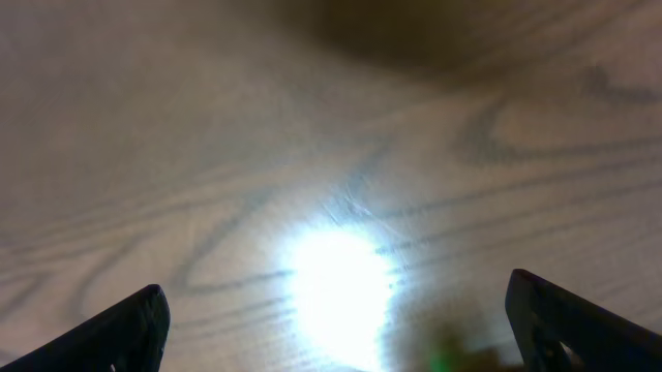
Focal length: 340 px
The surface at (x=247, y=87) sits 8.6 in from the camera.
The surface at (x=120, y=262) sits 9.9 in from the camera.
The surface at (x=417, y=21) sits 7.9 in from the camera.
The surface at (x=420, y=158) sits 8.6 in from the camera.
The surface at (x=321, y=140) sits 8.7 in from the camera.
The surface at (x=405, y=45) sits 8.1 in from the camera.
